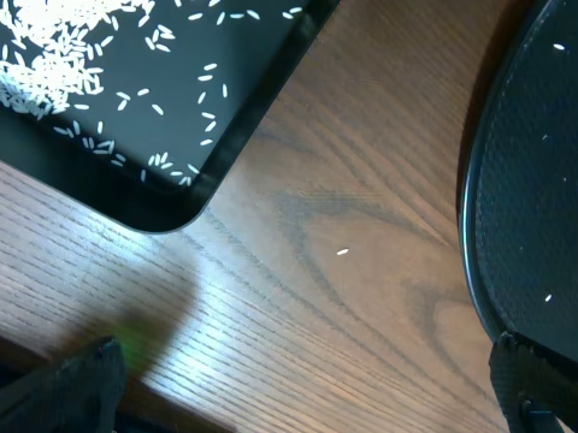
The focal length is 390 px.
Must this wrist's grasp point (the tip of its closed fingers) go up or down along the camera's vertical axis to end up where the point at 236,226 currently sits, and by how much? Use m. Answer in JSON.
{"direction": "up", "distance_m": 0.028}

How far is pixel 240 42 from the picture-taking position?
194mm

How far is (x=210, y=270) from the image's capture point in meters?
0.235

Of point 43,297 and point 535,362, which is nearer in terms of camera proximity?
point 535,362

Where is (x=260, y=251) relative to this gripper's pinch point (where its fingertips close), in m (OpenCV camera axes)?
(-0.021, -0.013, 0.139)

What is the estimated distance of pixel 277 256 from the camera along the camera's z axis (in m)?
0.236

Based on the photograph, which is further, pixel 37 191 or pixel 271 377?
pixel 271 377

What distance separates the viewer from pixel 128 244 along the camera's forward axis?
22.5cm

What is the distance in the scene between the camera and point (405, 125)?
0.219 meters

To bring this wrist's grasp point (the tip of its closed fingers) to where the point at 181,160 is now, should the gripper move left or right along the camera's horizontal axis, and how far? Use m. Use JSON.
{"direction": "left", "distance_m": 0.061}

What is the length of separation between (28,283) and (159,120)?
0.121 m

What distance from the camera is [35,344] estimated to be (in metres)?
0.238

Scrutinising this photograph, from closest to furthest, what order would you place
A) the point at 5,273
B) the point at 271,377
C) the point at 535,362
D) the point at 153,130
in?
the point at 535,362 → the point at 153,130 → the point at 5,273 → the point at 271,377

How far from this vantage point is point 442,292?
0.839 feet

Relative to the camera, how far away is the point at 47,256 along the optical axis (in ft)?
0.730

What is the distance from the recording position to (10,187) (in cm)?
20.9

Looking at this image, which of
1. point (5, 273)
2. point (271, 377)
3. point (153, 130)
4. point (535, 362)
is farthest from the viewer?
point (271, 377)

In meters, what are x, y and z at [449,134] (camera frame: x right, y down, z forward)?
(0.094, -0.048, 0.224)

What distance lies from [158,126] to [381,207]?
13.2 cm

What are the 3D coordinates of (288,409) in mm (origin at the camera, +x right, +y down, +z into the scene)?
(0, 135, 271)

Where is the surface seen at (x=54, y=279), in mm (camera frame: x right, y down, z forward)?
(-133, 36, 227)

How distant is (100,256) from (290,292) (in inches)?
4.40

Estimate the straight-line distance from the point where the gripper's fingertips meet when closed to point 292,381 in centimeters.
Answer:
18.7

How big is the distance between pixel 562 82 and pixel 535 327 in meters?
0.166

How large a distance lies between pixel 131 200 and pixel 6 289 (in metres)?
0.099

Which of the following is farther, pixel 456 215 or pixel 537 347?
pixel 456 215

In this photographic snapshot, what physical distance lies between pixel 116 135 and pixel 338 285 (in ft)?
0.501
